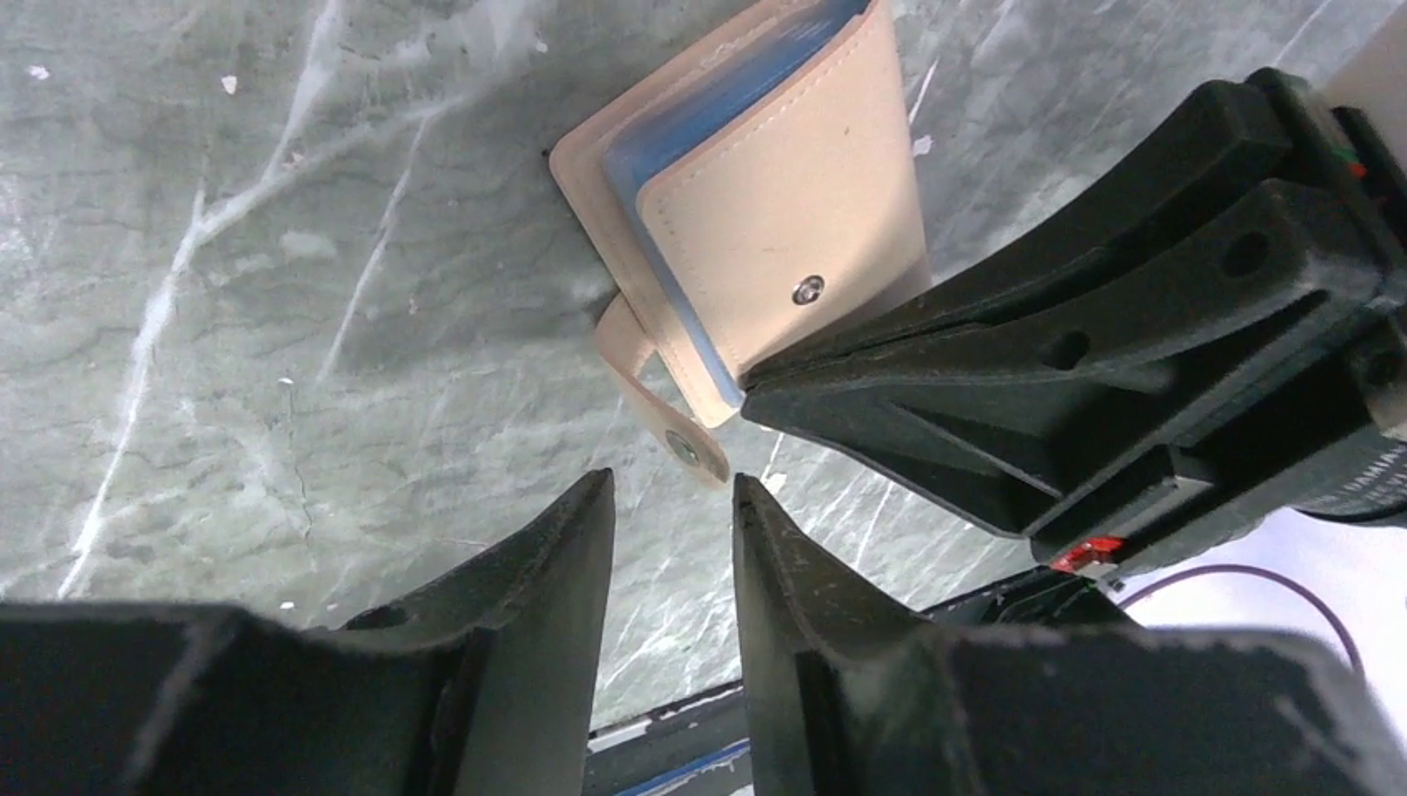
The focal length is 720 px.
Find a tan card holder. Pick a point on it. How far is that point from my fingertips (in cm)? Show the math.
Where the fingertips would meet: pixel (672, 486), depth ≈ 14.9 cm
Tan card holder: pixel (778, 216), depth ≈ 15.5 cm
Forward = object depth − fingertip depth = 15.5 − 14.9 = 0.6 cm
Right of the fingertips ≈ 2.3 cm
Down from the fingertips ≈ -5.8 cm
Total distance = √(forward² + right² + down²) = √(0.6² + 2.3² + (-5.8)²) = 6.3 cm
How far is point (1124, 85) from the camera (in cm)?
23.2
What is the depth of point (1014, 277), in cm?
15.6
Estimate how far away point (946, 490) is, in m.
0.19
